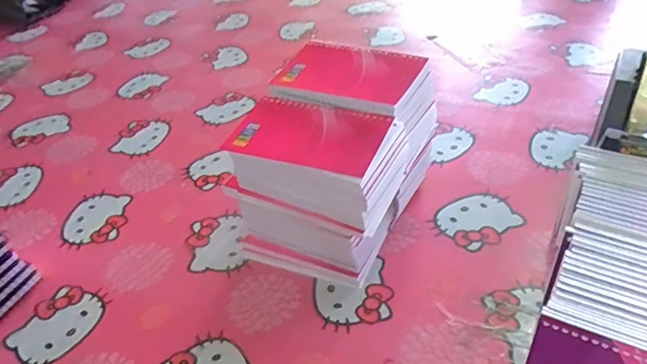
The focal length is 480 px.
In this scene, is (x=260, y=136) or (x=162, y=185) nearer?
(x=260, y=136)

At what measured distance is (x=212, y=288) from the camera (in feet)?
1.56

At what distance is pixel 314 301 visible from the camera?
44.7 centimetres

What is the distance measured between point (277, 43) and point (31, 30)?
0.55m

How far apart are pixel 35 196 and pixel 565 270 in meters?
0.61

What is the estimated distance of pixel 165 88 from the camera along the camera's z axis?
0.81 m

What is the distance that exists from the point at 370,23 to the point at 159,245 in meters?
0.59

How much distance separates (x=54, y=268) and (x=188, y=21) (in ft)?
1.97

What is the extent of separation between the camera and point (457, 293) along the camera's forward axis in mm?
432

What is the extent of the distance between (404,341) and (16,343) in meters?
0.35

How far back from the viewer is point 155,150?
0.67m

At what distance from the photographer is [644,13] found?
83.1 cm

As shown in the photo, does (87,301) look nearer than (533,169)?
Yes

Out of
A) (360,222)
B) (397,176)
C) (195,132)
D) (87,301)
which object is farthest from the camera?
(195,132)

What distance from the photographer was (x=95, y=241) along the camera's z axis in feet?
1.81

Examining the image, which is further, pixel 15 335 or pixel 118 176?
pixel 118 176

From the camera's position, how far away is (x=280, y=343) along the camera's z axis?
0.42 metres

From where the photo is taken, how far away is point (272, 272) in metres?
0.48

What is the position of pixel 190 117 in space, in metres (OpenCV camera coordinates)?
(-0.188, -0.091, 0.714)

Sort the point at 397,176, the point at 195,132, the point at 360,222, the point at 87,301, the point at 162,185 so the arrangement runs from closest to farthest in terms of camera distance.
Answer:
the point at 360,222 < the point at 397,176 < the point at 87,301 < the point at 162,185 < the point at 195,132

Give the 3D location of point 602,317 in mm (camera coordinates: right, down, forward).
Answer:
(189, 92, 312)

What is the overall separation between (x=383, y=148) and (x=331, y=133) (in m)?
0.05

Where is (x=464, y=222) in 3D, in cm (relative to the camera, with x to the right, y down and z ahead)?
(14.8, 4.3, 49.6)
